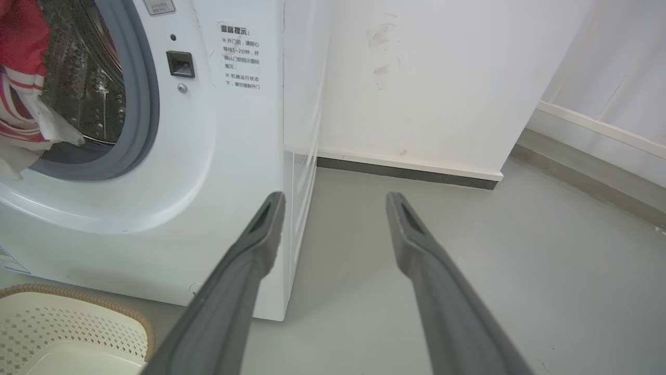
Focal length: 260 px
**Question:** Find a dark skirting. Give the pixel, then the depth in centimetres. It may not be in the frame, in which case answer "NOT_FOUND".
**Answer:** (406, 172), 96.3 cm

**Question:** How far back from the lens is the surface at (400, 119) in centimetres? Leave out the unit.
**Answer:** 85.3

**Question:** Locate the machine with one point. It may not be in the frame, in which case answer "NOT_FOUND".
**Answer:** (234, 157)

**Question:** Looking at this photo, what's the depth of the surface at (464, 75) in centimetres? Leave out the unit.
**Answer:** 75.6

